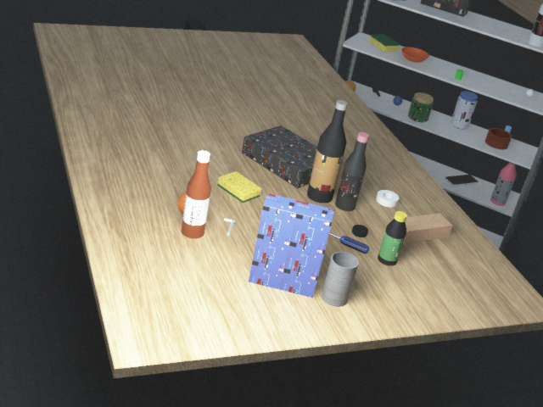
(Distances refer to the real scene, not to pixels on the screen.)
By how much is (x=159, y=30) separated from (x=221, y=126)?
81.9 cm

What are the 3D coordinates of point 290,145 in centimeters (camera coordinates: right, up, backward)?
(5.8, 17.7, -241.3)

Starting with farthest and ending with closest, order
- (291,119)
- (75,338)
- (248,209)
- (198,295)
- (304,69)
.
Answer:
1. (304,69)
2. (291,119)
3. (75,338)
4. (248,209)
5. (198,295)

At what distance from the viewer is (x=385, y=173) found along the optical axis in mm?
2489

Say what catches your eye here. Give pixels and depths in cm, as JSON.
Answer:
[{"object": "box", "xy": [282, 154], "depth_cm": 235.3}, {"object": "bottle", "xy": [353, 175], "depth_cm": 219.5}]

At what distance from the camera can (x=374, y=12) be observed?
19.640ft

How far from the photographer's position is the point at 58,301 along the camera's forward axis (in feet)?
8.73

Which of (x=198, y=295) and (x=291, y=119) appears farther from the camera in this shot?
(x=291, y=119)

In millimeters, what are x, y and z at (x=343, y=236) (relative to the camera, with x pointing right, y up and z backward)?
(190, -89, -2099)

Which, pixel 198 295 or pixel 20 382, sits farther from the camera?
pixel 20 382

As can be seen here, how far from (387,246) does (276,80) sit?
1131 mm

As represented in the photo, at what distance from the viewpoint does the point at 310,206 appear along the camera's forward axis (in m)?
1.82

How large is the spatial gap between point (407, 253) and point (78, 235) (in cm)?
139.2

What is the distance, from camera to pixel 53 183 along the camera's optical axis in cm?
326.0

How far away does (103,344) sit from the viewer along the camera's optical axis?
99.36 inches

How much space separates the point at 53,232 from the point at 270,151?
3.467ft

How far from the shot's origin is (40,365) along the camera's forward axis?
2402mm

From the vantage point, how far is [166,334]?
5.574ft
